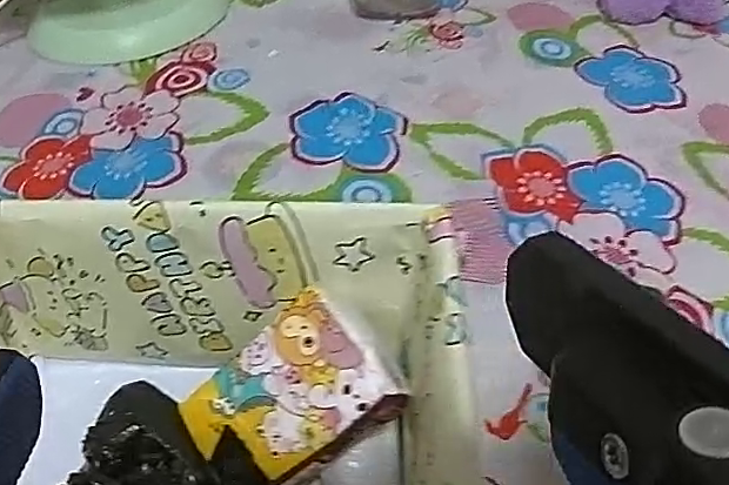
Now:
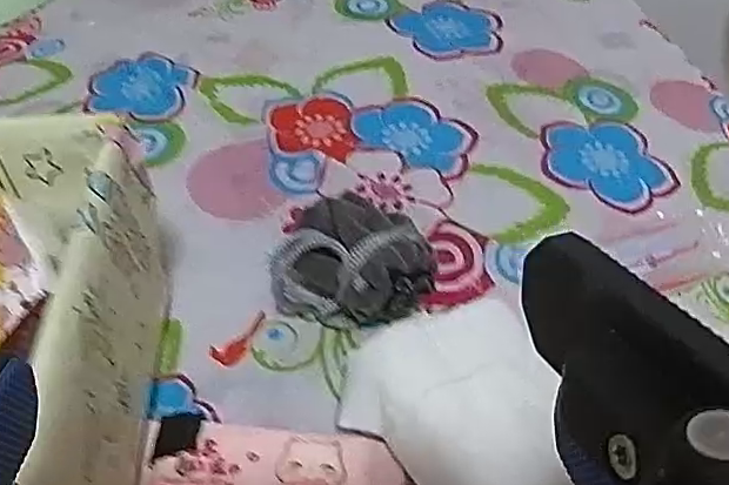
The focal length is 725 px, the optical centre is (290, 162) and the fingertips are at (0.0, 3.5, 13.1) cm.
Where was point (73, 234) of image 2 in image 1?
[436, 342]
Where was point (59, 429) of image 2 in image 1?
out of view
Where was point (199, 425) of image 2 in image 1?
out of view
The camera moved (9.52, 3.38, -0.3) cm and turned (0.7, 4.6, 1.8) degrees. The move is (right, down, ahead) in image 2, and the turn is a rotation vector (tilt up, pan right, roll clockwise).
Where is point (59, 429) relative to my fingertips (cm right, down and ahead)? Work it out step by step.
Same point in image 1: out of view, so can't triangulate
Depth: about 16.3 cm
Right of the camera: about -5.7 cm
Down from the camera: about 6.5 cm
From the fingertips = (right, down, depth) - fingertips = (-5.7, 6.5, 16.3) - (0.0, 3.5, 13.1) = (-5.7, 3.0, 3.2) cm
Between the fingers? no
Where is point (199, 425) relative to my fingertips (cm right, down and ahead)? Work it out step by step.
Same point in image 1: out of view, so can't triangulate
Depth: about 25.1 cm
Right of the camera: about -3.3 cm
Down from the camera: about 9.6 cm
From the fingertips = (right, down, depth) - fingertips = (-3.3, 9.6, 25.1) - (0.0, 3.5, 13.1) = (-3.3, 6.1, 12.0) cm
Between the fingers? no
